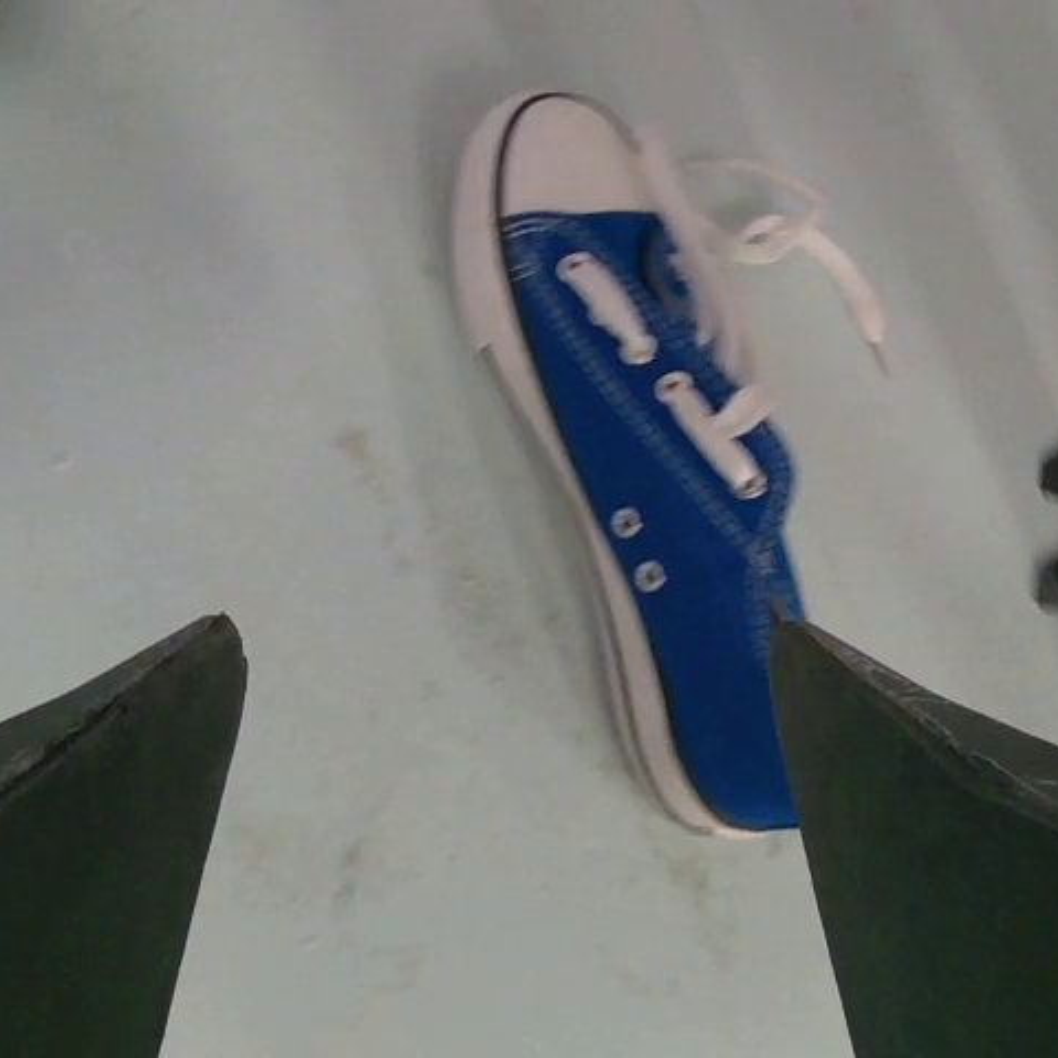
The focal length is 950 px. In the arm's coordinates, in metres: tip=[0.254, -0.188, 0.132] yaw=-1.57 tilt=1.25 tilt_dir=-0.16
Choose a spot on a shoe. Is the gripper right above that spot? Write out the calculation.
Shoe: pixel (605, 329)
Where the gripper would land: (291, 731)
Gap right in the picture ≈ 0.076 m
Gap up in the picture ≈ 0.120 m
Picture right, in the arm's axes = (cos(yaw), sin(yaw)) = (cos(-1.57), sin(-1.57)) = (0.001, -1.000)
Picture up, in the arm's axes = (-sin(yaw), cos(yaw)) = (1.000, 0.001)
Move = gap right × picture right + gap up × picture up = 0.076 × (0.001, -1.000) + 0.120 × (1.000, 0.001) = (0.120, -0.076) m
New position = tip + move = (0.254, -0.188) + (0.120, -0.076) = (0.374, -0.264) m
Distance to move = √(0.120² + (-0.076)²) = 0.142 m
Lined up (within 0.02 m)? 0.142 ≥ 0.02, so no
